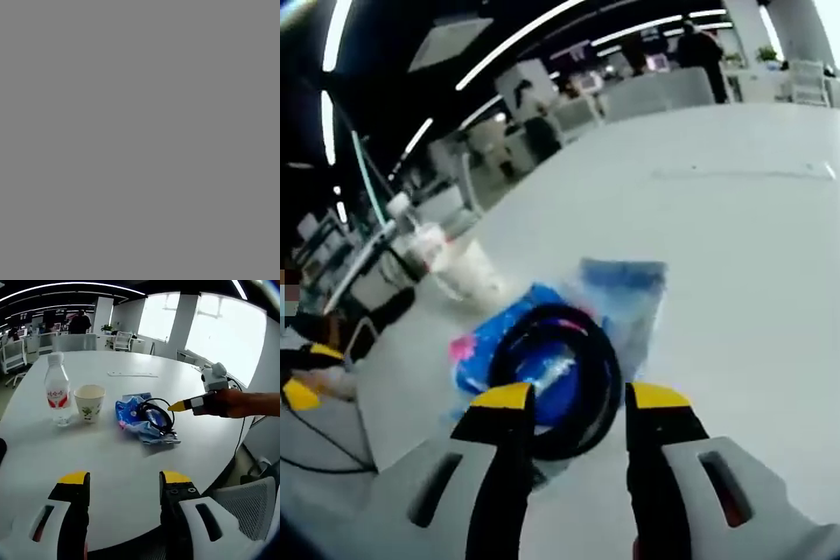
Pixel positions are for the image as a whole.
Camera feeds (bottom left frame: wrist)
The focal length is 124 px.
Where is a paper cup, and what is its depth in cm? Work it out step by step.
Location: (89, 401)
Endpoints: (74, 398), (101, 405)
Size in the image = √((101 − 74)² + (405 − 398)²) = 28 px
Actual size ≈ 6.3 cm
Distance from the camera = focal length × actual size / size in the image = 124 × 6.3 / 28 = 27.9 cm
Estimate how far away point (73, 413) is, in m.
0.32
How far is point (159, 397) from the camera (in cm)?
47.4
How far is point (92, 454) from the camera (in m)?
0.24
